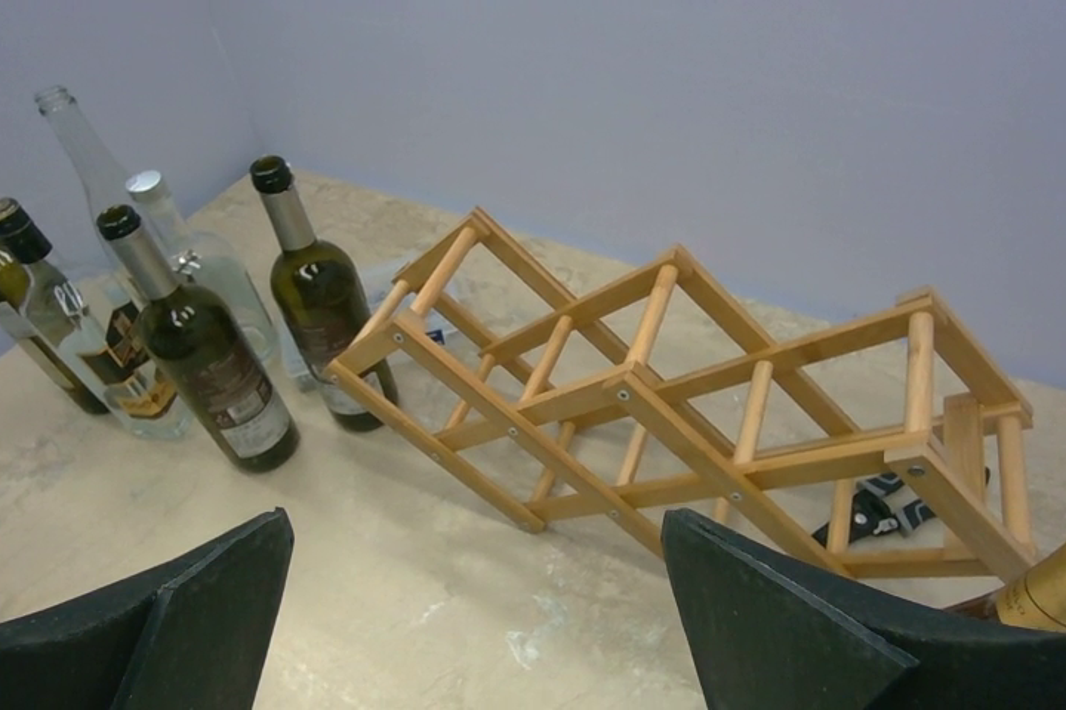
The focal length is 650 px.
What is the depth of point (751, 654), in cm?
9.9
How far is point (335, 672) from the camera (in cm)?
51.0
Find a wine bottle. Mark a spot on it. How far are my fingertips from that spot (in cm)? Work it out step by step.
Where the fingertips would meet: at (476, 521), depth ~ 14.6 cm
Wine bottle: at (190, 332), depth ~ 50.5 cm
Ahead = object depth - fingertip depth = 50.5 - 14.6 = 35.9 cm
Right of the fingertips ~ -23.2 cm
Down from the fingertips ~ -6.0 cm
Straight-line distance = sqrt(ahead**2 + right**2 + down**2) = sqrt(35.9**2 + (-23.2)**2 + (-6.0)**2) = 43.2 cm
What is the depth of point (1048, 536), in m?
0.515
